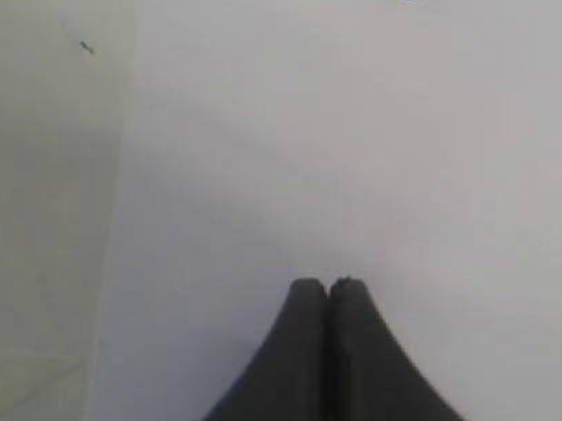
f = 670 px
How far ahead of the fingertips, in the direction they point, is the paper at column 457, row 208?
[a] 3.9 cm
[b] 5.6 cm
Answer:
a
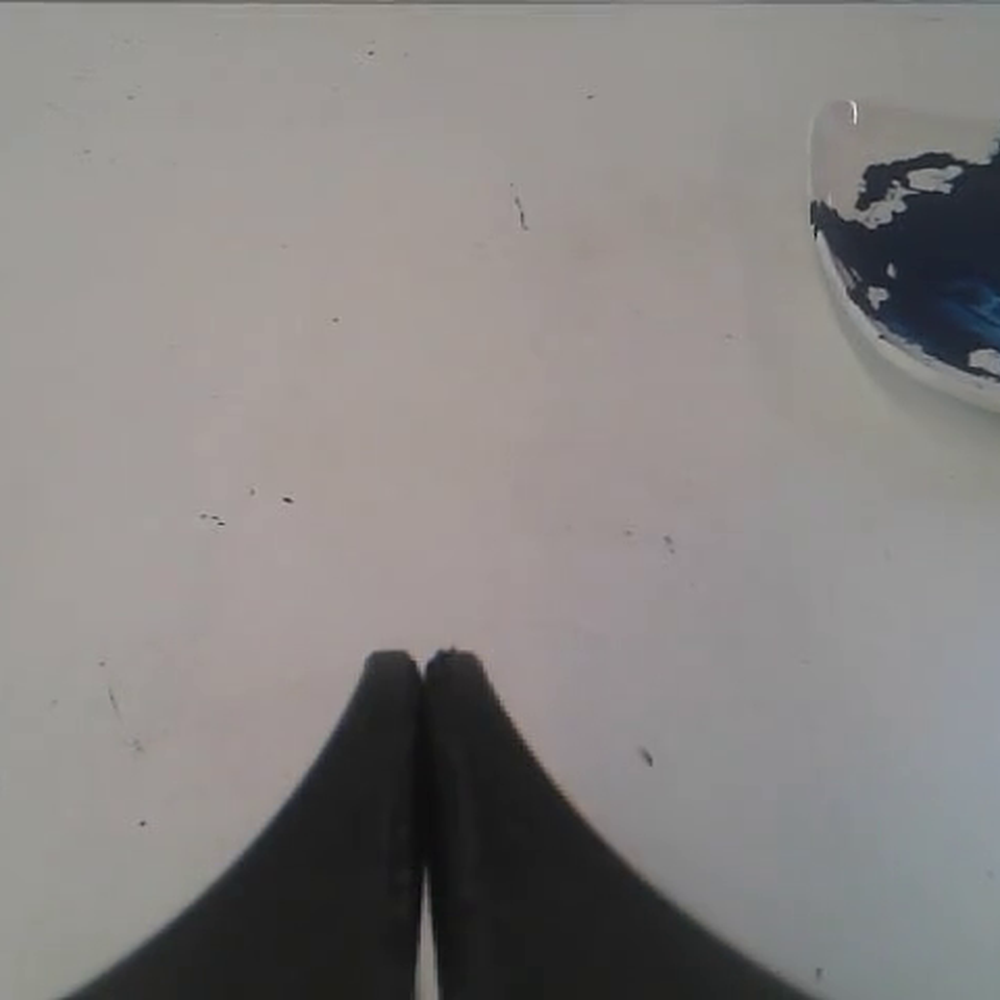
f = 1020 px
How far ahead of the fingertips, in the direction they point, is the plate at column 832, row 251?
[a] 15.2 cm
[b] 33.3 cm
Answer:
b
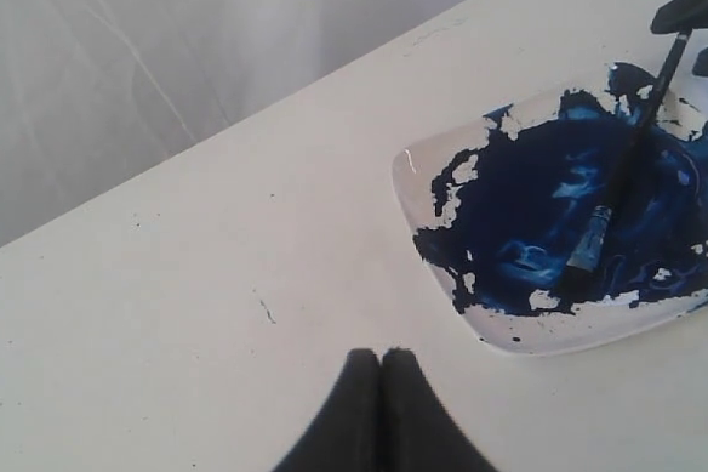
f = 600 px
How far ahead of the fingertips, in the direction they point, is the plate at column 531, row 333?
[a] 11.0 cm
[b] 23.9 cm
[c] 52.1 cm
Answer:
b
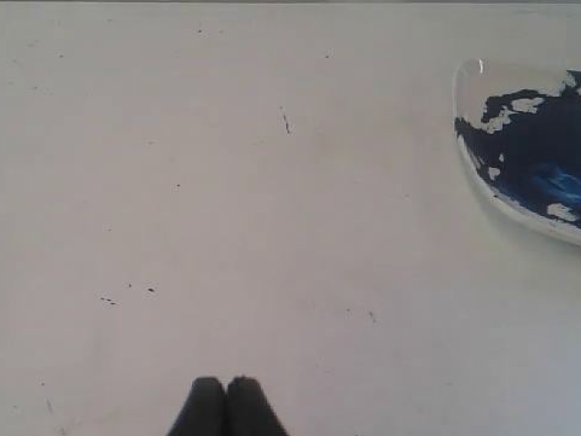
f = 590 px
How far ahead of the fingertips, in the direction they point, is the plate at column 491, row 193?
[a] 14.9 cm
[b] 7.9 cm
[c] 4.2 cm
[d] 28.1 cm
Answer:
d
